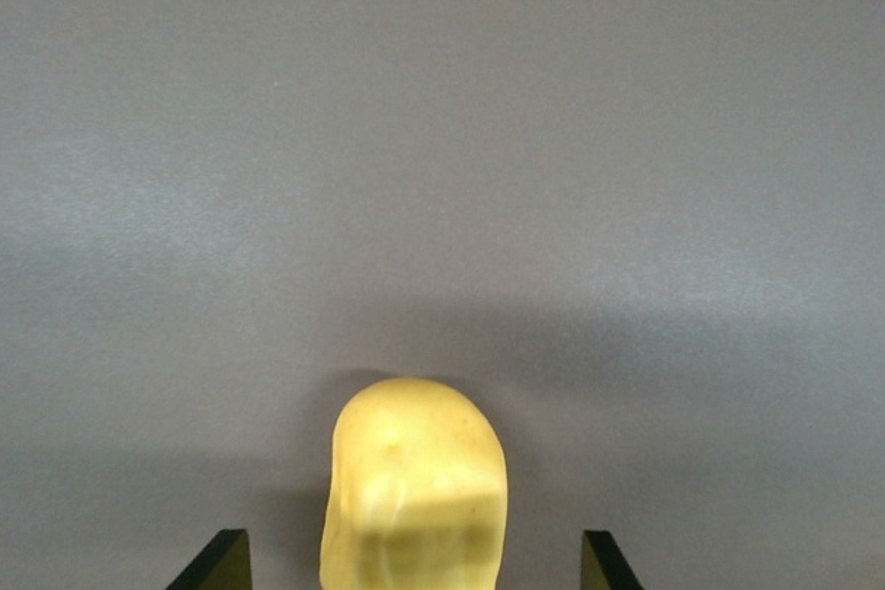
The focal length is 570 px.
horizontal and vertical end effector correction for the potato at pixel (413, 541): left by 0.000 m and up by 0.012 m
